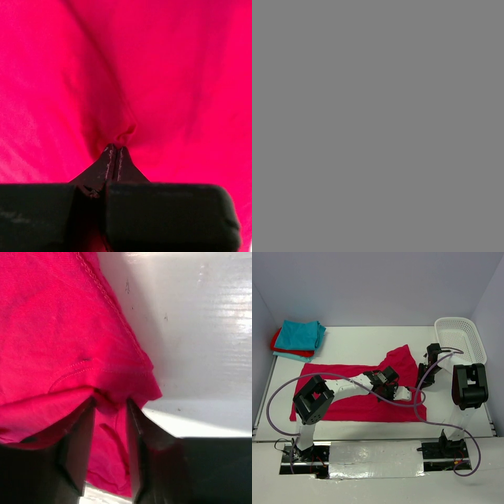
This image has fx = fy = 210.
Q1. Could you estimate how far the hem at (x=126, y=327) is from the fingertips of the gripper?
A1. 6.3 cm.

